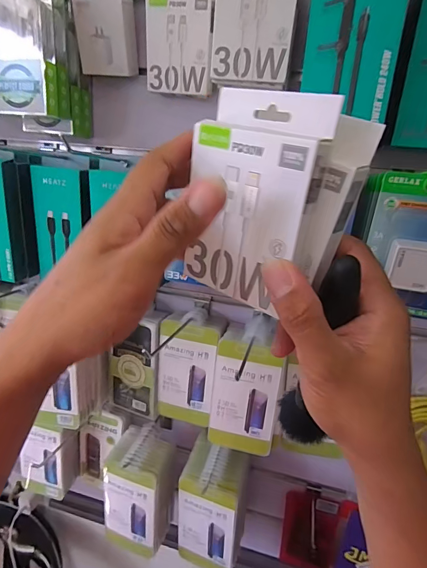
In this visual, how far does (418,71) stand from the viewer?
343mm

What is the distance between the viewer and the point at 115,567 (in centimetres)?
90.5

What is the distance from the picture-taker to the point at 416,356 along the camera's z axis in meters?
0.519

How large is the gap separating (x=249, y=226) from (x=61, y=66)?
0.387 metres

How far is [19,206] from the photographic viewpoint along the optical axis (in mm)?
479

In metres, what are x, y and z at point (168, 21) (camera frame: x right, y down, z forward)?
(-0.052, -0.304, 0.421)

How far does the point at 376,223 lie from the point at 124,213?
0.882ft

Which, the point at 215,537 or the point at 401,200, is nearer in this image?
the point at 401,200

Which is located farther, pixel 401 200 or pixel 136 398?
pixel 136 398

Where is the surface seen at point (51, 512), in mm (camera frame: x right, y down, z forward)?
(-394, 557, 887)

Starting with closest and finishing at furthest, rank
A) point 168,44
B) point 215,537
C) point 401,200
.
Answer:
point 401,200 < point 168,44 < point 215,537

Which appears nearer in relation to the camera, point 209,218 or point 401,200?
point 209,218

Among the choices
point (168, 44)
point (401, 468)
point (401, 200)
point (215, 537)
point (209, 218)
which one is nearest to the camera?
point (209, 218)

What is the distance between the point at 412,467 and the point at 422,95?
33.1cm

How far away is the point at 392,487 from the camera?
21.3 cm

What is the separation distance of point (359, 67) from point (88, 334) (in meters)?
0.327

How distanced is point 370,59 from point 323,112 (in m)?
0.197

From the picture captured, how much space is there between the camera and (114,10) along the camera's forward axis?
1.402 ft

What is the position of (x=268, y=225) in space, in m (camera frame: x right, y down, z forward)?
(0.031, -0.033, 0.206)

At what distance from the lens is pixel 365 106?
0.335m

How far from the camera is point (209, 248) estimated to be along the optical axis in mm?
239

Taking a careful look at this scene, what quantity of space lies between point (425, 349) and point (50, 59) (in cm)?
61.3

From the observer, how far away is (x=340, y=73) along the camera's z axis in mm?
333
